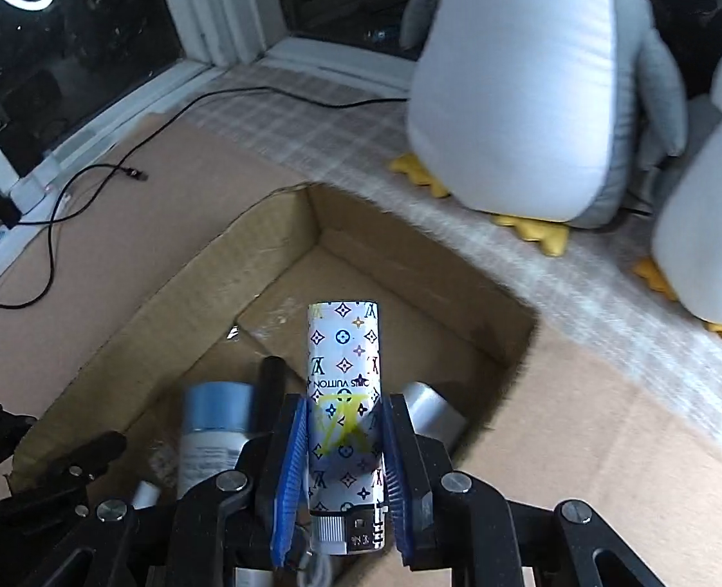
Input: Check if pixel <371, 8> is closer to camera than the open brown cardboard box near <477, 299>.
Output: no
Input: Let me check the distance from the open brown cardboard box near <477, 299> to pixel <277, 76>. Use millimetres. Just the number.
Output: 410
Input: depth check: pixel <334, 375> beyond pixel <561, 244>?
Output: no
